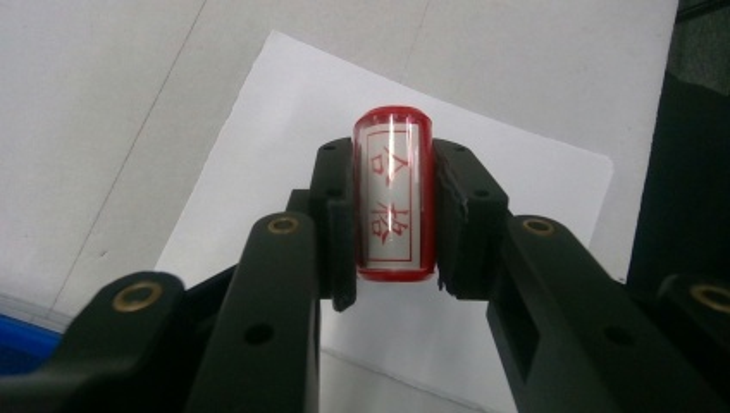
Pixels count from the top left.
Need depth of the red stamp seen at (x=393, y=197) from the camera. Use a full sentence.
The red stamp seen at (x=393, y=197) sits 3.9 inches from the camera.
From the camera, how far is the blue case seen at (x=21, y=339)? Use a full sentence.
The photo places the blue case seen at (x=21, y=339) at a depth of 4.6 inches.
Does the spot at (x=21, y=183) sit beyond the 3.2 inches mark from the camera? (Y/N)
Y.
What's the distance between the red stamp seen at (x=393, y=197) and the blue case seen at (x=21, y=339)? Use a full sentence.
Going straight from the red stamp seen at (x=393, y=197) to the blue case seen at (x=21, y=339) covers 4.9 inches.
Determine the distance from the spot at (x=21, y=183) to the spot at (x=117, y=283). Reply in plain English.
Straight-line distance, the spot at (x=21, y=183) to the spot at (x=117, y=283): 4.7 inches.
